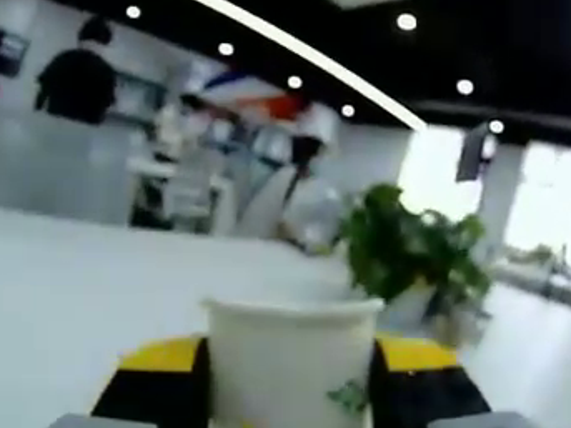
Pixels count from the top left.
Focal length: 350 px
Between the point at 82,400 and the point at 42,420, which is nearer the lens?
Checking the point at 42,420 against the point at 82,400, the one with less depth is the point at 42,420.
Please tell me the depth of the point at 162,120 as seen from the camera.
From the viewpoint of this photo, the point at 162,120 is 421 cm away.
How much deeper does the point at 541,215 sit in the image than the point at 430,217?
How much farther the point at 541,215 is than the point at 430,217 from the camera: 370 cm.
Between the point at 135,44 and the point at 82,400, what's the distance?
The actual distance between the point at 135,44 and the point at 82,400 is close to 518 cm.
